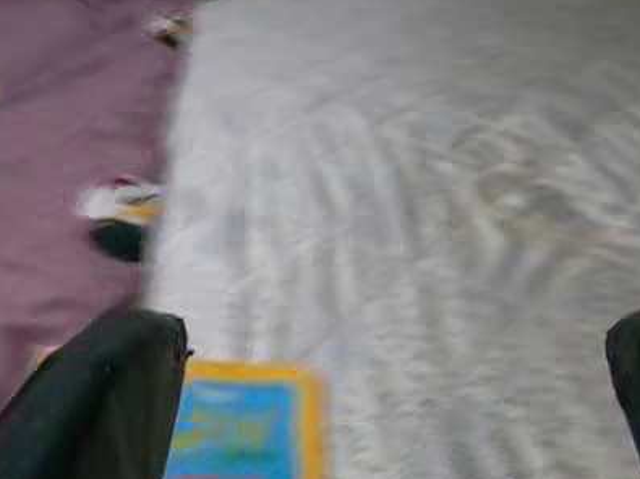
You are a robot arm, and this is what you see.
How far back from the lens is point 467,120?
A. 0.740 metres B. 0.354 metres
A

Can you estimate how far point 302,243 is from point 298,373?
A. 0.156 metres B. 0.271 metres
A

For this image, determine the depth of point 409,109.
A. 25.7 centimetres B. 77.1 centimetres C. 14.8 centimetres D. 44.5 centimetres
B

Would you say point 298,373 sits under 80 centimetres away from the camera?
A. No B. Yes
B

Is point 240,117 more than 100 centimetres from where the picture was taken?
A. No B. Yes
A

